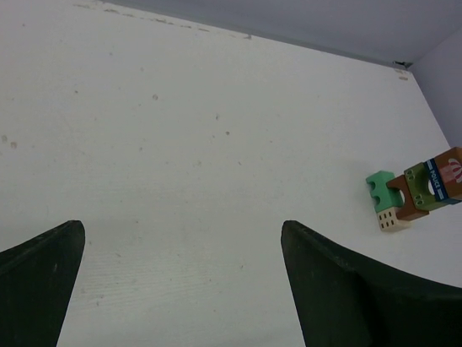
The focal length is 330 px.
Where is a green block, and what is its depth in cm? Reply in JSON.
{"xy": [388, 198], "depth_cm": 49.8}
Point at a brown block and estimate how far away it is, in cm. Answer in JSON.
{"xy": [449, 160], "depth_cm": 43.5}
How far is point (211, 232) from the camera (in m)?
0.385
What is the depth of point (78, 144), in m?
0.366
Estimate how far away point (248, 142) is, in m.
0.467
